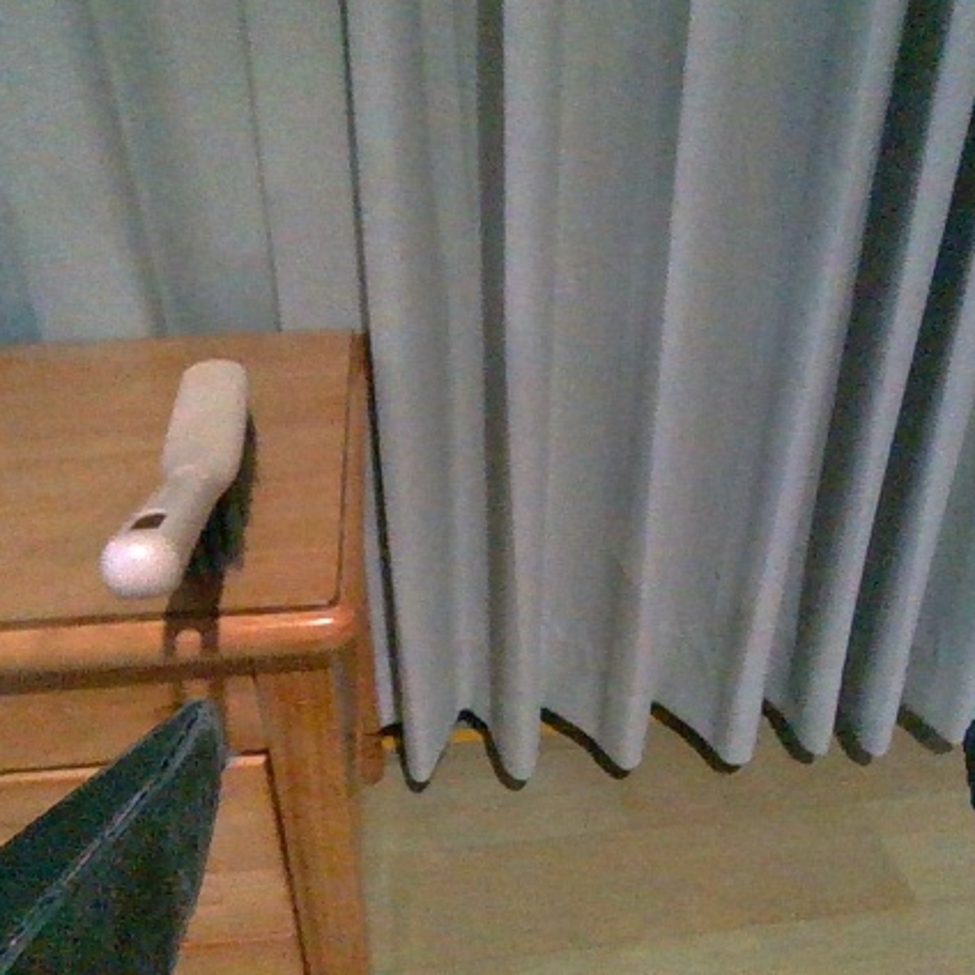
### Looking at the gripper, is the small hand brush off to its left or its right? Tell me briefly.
Left!

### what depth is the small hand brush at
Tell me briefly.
About 325 millimetres from the camera.

